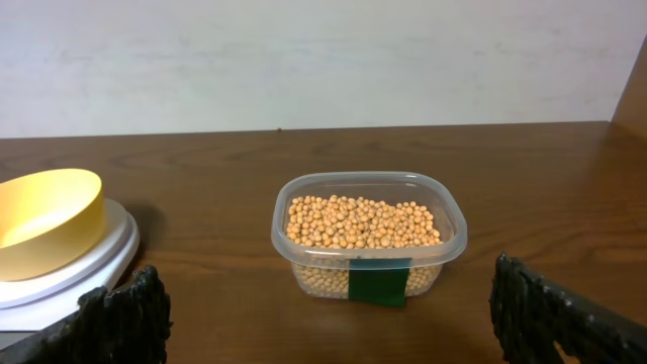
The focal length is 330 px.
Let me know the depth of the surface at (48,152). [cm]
57 centimeters
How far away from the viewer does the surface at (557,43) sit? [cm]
55 centimeters
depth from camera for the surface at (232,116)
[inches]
24 inches
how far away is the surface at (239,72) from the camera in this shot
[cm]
56 centimeters
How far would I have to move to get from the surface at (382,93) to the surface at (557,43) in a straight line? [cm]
30 centimeters
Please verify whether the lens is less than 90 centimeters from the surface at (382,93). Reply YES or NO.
YES
